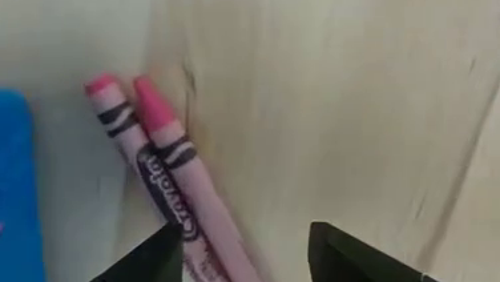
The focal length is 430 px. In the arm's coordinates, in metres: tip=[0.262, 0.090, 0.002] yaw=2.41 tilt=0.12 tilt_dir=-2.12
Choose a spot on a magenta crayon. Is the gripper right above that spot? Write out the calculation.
Magenta crayon: at (113, 109)
Spot straight below the gripper: (249, 216)
Offset right in the image ≈ -0.034 m
Offset up in the image ≈ 0.031 m
Image right, in the arm's axes = (cos(yaw), sin(yaw)) = (cos(2.41), sin(2.41)) = (-0.744, 0.668)
Image up, in the arm's axes = (-sin(yaw), cos(yaw)) = (-0.668, -0.744)
Move = offset right × image right + offset up × image up = -0.034 × (-0.744, 0.668) + 0.031 × (-0.668, -0.744) = (0.005, -0.046) m
Goal = tip + move = (0.262, 0.090) + (0.005, -0.046) = (0.267, 0.044) m
Distance to move = √(0.005² + (-0.046)²) = 0.046 m
Lined up (within 0.02 m)? 0.046 ≥ 0.02, so no
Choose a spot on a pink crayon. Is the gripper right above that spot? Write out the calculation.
Pink crayon: at (178, 153)
Spot straight below the gripper: (249, 216)
Offset right in the image ≈ -0.019 m
Offset up in the image ≈ 0.019 m
Image right, in the arm's axes = (cos(yaw), sin(yaw)) = (cos(2.41), sin(2.41)) = (-0.744, 0.668)
Image up, in the arm's axes = (-sin(yaw), cos(yaw)) = (-0.668, -0.744)
Move = offset right × image right + offset up × image up = -0.019 × (-0.744, 0.668) + 0.019 × (-0.668, -0.744) = (0.001, -0.027) m
Goal = tip + move = (0.262, 0.090) + (0.001, -0.027) = (0.263, 0.063) m
Distance to move = √(0.001² + (-0.027)²) = 0.027 m
Lined up (within 0.02 m)? 0.027 ≥ 0.02, so no
